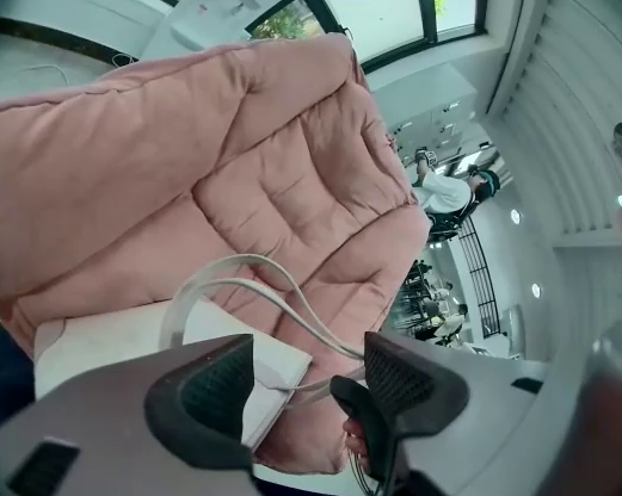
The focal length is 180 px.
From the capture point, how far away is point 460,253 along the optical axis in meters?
4.54

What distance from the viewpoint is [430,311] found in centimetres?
357.0

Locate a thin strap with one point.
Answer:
[246, 279]

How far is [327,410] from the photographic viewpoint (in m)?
0.25

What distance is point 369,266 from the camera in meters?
0.47

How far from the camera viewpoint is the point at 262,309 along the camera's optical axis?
1.409 ft

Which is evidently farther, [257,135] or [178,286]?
[257,135]

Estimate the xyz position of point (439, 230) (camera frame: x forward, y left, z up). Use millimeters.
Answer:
(1083, -880, 119)

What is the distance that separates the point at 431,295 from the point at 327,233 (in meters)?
4.59

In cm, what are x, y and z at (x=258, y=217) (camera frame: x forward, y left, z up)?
(42.6, 12.7, 7.4)

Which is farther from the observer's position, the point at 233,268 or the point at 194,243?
the point at 233,268

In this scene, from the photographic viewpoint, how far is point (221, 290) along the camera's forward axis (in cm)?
38.9

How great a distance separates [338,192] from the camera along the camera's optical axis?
482 mm

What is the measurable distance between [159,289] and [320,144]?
0.46 metres

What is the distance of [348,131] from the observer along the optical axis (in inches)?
15.61

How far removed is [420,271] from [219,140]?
19.501ft

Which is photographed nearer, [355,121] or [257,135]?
[257,135]

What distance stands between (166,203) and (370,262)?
487 millimetres
